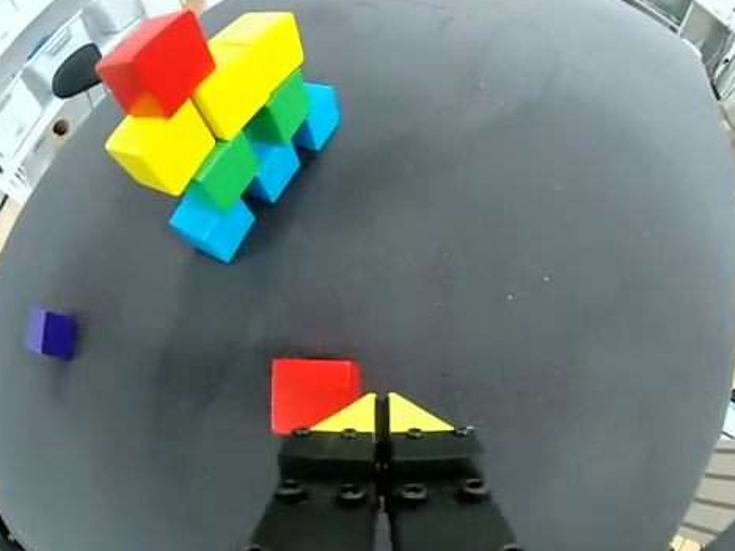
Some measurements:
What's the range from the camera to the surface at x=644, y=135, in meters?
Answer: 0.182 m
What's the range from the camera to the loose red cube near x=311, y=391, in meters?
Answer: 0.119 m
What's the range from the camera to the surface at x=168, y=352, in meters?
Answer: 0.160 m
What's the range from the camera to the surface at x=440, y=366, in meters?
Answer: 0.146 m
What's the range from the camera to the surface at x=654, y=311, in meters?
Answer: 0.140 m
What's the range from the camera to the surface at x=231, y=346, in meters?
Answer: 0.158 m
